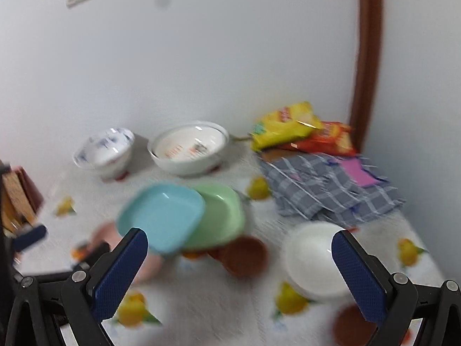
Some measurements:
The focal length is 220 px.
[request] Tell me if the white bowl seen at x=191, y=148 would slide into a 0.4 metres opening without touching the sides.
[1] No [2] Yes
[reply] 2
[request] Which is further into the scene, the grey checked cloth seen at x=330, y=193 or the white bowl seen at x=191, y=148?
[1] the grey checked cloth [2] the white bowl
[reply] 2
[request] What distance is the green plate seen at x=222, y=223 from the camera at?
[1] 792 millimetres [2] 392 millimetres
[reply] 2
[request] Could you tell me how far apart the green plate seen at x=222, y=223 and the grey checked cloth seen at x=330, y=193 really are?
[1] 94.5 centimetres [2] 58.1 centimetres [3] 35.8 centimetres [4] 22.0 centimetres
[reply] 4
